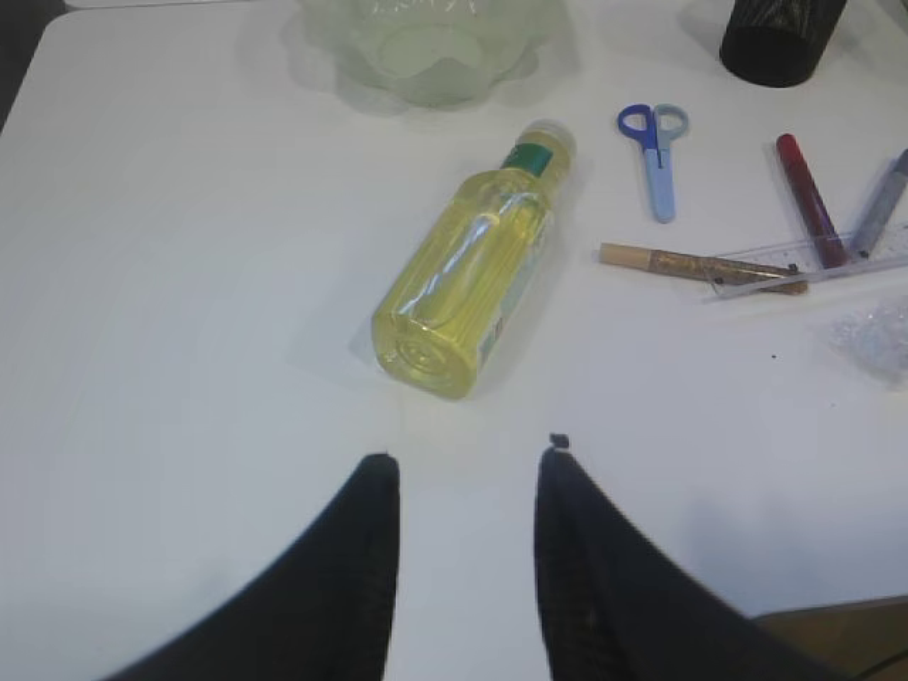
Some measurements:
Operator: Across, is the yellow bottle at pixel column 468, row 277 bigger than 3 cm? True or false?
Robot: True.
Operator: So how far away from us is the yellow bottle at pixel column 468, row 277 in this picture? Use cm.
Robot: Around 37.9 cm.
